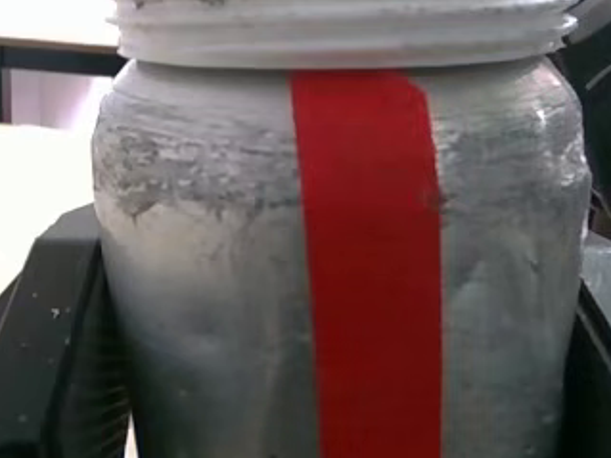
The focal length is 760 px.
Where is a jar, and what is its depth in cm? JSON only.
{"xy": [339, 286], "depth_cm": 5.9}
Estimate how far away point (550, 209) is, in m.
0.06
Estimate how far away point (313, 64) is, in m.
0.06
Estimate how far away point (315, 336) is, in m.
0.06
